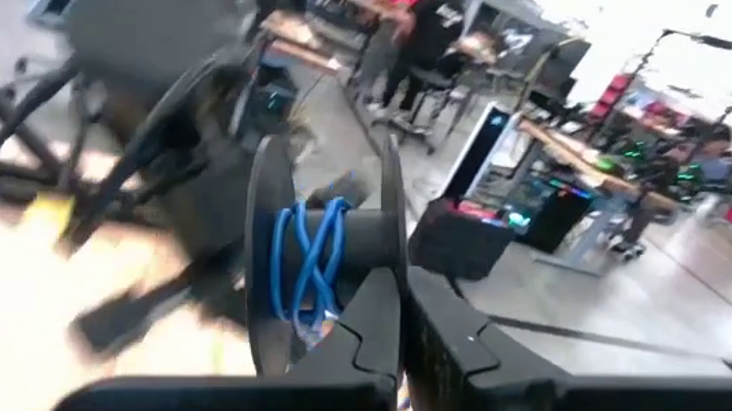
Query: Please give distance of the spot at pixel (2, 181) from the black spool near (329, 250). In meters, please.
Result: Approximately 0.7 m
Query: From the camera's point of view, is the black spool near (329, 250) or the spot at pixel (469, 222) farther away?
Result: The spot at pixel (469, 222)
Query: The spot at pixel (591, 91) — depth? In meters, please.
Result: Approximately 4.0 m
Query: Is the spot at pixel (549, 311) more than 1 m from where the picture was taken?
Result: Yes
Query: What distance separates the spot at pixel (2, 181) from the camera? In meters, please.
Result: Approximately 0.6 m
